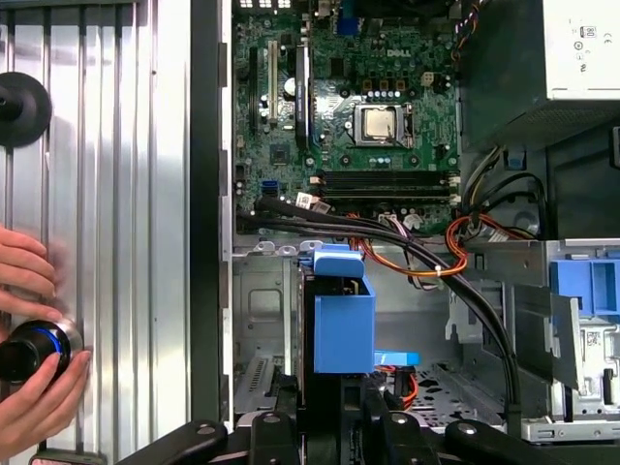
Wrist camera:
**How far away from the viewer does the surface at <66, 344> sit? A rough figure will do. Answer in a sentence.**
The surface at <66, 344> lies at roughly 40 cm from the camera.

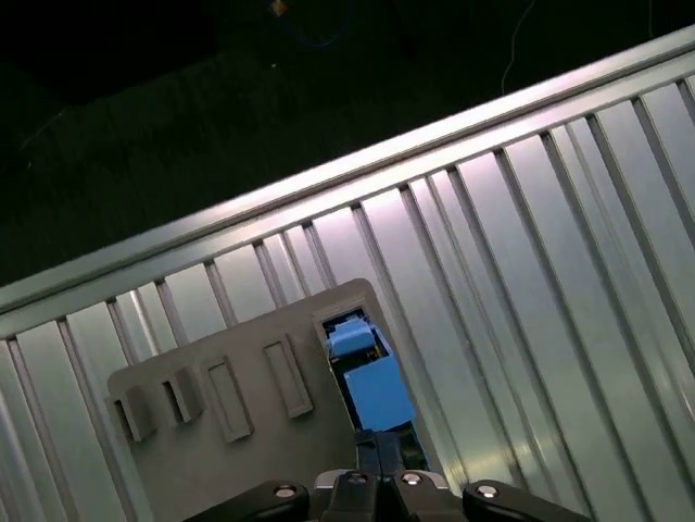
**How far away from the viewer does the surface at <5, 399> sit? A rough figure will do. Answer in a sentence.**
The surface at <5, 399> lies at roughly 32 cm from the camera.

